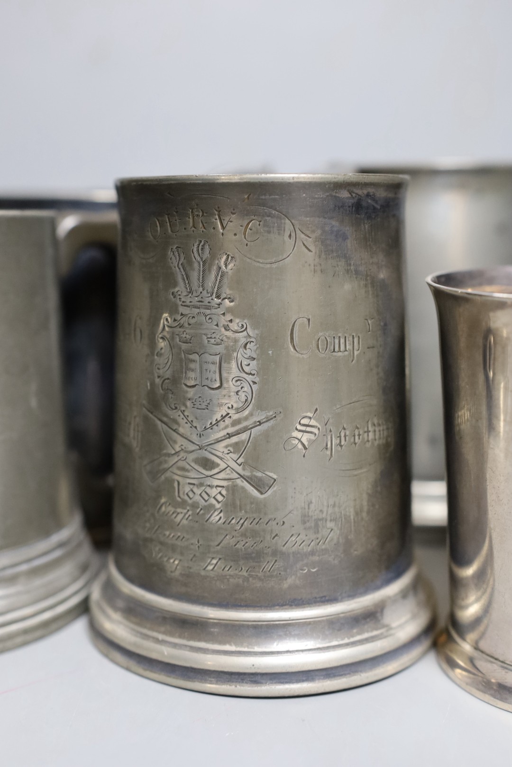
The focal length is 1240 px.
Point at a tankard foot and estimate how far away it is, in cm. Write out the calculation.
Position in the image: (262, 638)
Opposite edges: (94, 638), (431, 640)
Size in the image = sqrt((431 - 94)^2 + (640 - 638)^2) = 337 px
Real size: about 8.2 cm
Distance = focal length * real size / size in the image = 1240 * 8.2 / 337 = 30.2 cm
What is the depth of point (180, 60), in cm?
41.9
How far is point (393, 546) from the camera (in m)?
0.315
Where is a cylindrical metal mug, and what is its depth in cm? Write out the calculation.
Position in the image: (262, 436)
Opposite edges: (262, 175), (262, 693)
Size in the image = 693 - 175 = 518 px
Real size: about 12.5 cm
Distance = focal length * real size / size in the image = 1240 * 12.5 / 518 = 29.9 cm
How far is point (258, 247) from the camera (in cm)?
28.9
